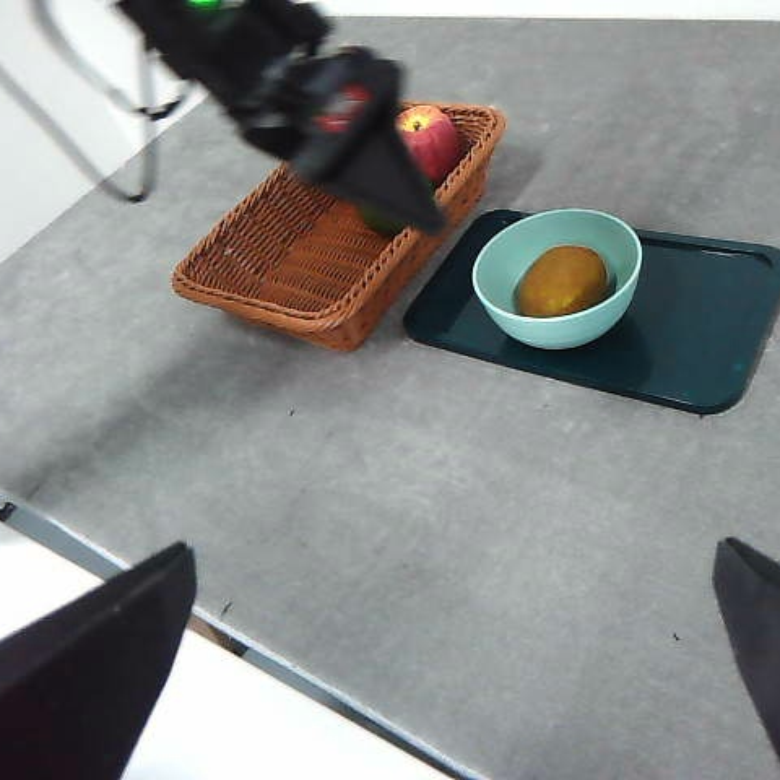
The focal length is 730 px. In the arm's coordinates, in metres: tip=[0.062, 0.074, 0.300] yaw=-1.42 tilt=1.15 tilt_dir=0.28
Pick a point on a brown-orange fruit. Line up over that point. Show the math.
Brown-orange fruit: pixel (559, 281)
Where the gripper would land: below the picture
Error right in the picture ~ 0.013 m
Error up in the picture ~ 0.350 m
Picture right, in the arm's axes = (cos(yaw), sin(yaw)) = (cos(-1.42), sin(-1.42)) = (0.150, -0.989)
Picture up, in the arm's axes = (-sin(yaw), cos(yaw)) = (0.989, 0.150)
Move = error right * picture right + error up * picture up = 0.013 * (0.150, -0.989) + 0.350 * (0.989, 0.150) = (0.348, 0.040) m
Goal = tip + move = (0.062, 0.074) + (0.348, 0.040) = (0.410, 0.114) m
Distance to move = sqrt(0.348**2 + 0.040**2) = 0.350 m
Already lined up (within 0.02 m)? 0.350 >= 0.02, so no
